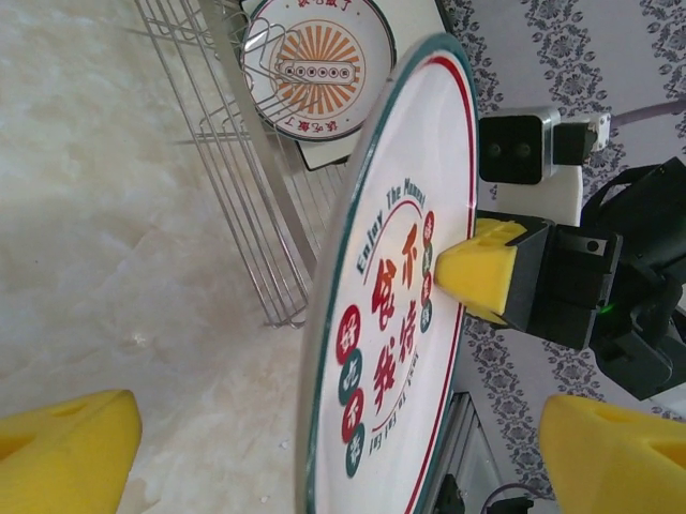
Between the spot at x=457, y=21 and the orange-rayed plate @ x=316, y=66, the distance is 0.340 meters.
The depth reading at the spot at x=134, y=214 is 0.337 meters.
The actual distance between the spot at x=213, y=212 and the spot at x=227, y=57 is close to 0.148 meters.
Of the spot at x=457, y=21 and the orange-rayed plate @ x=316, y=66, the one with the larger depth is the spot at x=457, y=21.
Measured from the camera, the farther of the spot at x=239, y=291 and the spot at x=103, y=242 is the spot at x=239, y=291.
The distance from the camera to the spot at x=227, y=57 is 0.316 meters.
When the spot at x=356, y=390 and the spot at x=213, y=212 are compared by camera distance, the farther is the spot at x=213, y=212.
